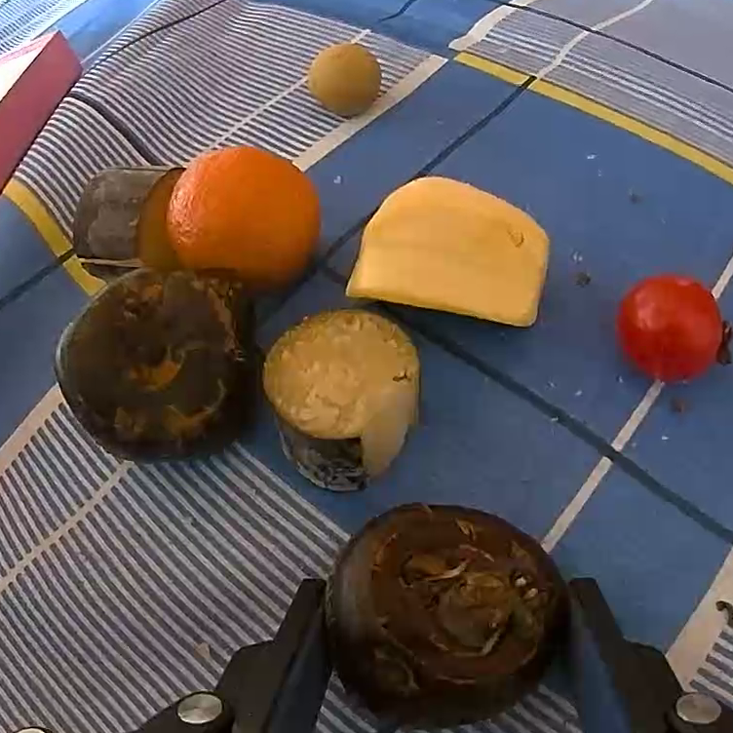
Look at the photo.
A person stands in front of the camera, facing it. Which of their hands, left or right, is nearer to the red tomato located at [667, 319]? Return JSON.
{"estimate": "left"}
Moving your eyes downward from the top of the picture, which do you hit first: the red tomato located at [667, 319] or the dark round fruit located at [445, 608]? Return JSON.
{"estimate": "the red tomato"}
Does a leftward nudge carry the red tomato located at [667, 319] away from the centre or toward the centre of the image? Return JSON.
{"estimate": "toward the centre"}
